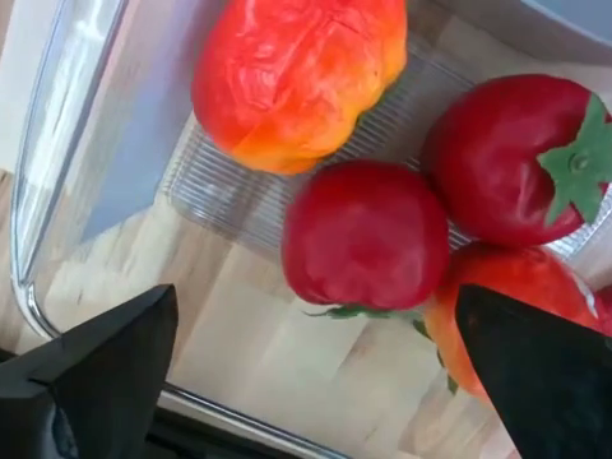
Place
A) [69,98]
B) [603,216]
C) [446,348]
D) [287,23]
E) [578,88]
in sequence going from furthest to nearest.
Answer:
1. [603,216]
2. [446,348]
3. [578,88]
4. [287,23]
5. [69,98]

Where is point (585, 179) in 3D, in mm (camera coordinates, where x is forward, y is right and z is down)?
(144, 93, -17)

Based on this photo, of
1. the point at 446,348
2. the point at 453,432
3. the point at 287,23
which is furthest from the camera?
the point at 453,432

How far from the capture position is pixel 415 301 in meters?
0.15

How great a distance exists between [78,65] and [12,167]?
5.29 inches

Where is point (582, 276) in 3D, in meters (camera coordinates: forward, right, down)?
(0.237, 0.153, 0.026)

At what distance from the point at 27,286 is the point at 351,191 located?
10.6cm

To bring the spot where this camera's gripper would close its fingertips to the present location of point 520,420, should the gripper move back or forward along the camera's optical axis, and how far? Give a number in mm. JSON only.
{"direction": "back", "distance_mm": 24}

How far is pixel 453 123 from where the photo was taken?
0.502ft

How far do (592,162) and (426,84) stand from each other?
80mm

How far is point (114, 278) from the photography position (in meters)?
0.22

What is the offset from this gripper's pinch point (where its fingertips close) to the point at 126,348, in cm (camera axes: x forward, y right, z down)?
(-3.3, -3.7, 0.3)

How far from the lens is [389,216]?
0.481 ft

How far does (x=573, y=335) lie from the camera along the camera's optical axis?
7.7 cm

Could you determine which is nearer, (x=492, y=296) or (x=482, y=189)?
(x=492, y=296)

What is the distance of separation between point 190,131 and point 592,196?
0.16 metres

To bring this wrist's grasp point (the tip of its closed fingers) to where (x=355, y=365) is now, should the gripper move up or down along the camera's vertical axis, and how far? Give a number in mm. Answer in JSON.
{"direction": "down", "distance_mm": 60}

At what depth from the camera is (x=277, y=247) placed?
0.22 meters

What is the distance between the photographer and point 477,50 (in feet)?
0.63

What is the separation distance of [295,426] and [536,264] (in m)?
0.17

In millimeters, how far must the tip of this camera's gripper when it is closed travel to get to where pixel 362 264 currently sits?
41

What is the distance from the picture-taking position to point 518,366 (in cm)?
8.6

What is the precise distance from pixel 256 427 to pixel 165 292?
0.631 ft

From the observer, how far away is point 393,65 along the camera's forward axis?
135 millimetres

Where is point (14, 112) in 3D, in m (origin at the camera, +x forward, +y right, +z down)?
(0.186, -0.138, -0.055)

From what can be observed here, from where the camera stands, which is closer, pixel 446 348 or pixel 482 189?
pixel 482 189
